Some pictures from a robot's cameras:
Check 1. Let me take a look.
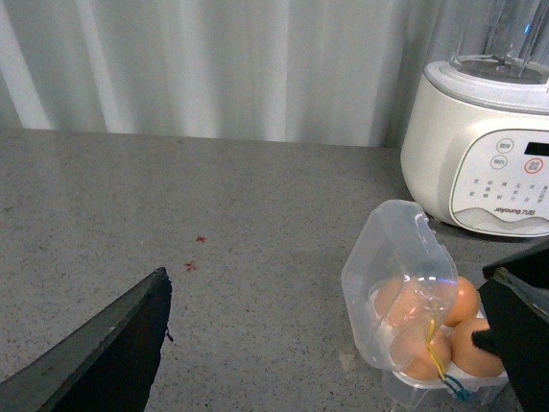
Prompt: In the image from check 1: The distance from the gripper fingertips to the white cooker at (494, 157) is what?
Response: It measures 0.370 m.

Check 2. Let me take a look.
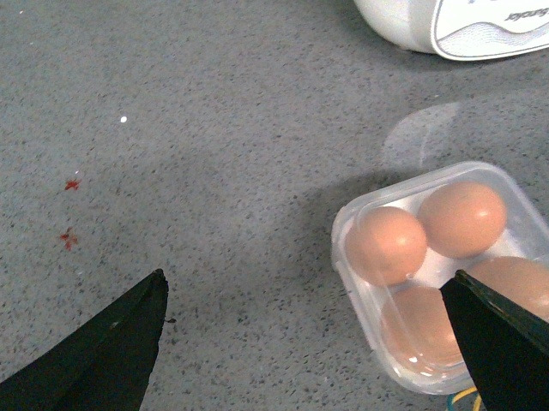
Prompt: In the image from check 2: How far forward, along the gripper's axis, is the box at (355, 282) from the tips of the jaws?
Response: I'd say 0.061 m.

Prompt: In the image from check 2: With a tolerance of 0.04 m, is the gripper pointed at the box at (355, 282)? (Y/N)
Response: N

